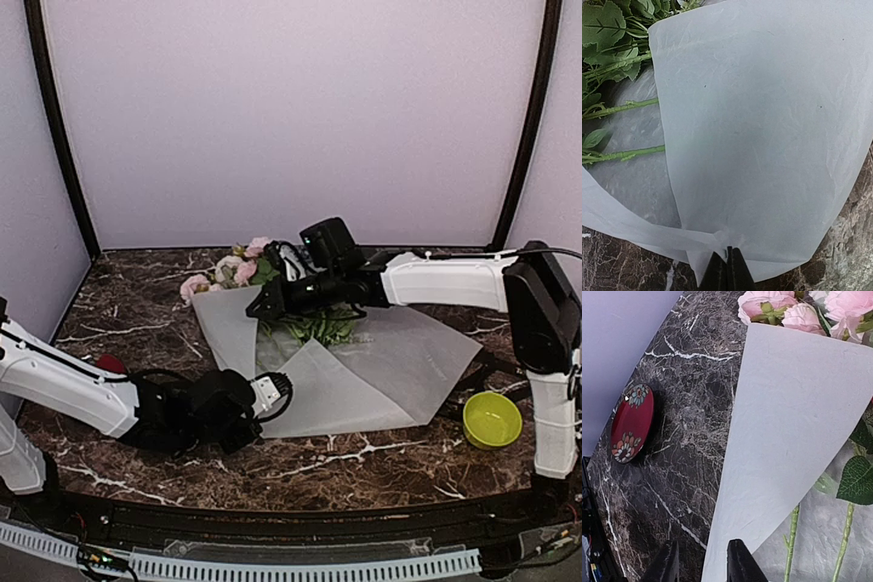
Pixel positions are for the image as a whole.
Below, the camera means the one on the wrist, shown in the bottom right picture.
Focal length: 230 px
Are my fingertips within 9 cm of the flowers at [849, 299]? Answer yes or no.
no
